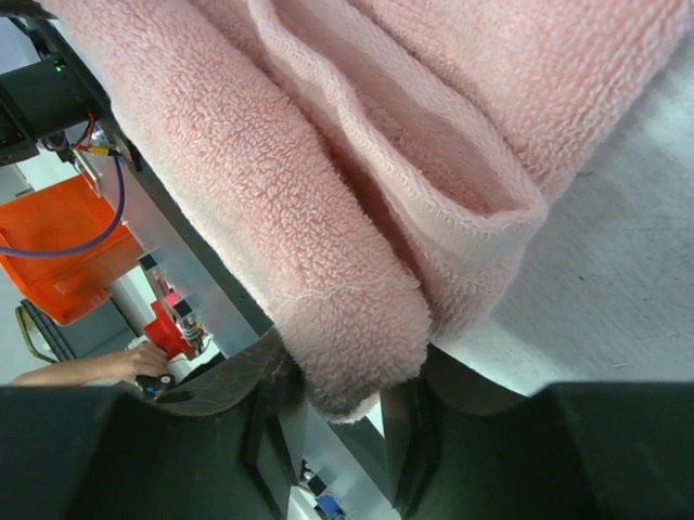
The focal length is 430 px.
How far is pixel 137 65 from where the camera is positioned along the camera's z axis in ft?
0.36

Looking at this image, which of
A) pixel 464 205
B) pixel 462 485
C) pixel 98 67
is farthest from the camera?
pixel 98 67

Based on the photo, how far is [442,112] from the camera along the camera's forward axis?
95 mm

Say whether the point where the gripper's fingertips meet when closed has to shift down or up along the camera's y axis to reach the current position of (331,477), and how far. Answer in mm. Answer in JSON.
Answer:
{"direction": "down", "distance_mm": 317}

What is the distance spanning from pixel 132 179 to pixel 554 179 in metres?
0.54

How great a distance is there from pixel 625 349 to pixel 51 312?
1.41 meters

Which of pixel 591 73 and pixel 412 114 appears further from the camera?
pixel 412 114

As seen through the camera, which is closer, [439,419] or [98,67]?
[439,419]

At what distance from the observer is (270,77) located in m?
0.12

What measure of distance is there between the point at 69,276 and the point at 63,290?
5.4 centimetres

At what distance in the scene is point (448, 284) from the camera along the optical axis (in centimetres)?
10.1

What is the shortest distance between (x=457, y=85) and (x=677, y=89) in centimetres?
4.0

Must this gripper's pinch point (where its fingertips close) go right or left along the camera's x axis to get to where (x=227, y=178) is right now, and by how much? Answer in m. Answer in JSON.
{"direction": "left", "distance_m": 0.026}

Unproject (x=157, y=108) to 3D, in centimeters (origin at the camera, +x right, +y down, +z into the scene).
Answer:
(-4.8, -3.9, 11.0)

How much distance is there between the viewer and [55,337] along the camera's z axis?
201.7 centimetres

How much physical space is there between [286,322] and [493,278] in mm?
50

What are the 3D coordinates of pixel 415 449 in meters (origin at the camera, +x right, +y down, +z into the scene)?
(0.013, 0.036, 0.080)

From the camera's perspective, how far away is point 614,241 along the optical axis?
9.4 cm

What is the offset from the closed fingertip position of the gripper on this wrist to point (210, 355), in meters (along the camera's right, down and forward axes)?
(-0.347, 0.236, 0.965)

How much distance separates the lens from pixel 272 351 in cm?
9.9

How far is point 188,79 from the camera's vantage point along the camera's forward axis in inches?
4.24

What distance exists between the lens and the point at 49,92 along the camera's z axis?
39.8 centimetres

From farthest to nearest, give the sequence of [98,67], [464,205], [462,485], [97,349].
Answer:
[97,349] → [98,67] → [464,205] → [462,485]

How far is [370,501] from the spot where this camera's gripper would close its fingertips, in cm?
45.6

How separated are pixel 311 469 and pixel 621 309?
2.663 ft

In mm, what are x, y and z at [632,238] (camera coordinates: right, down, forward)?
(62, -4, 91)

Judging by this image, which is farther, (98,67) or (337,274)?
(98,67)
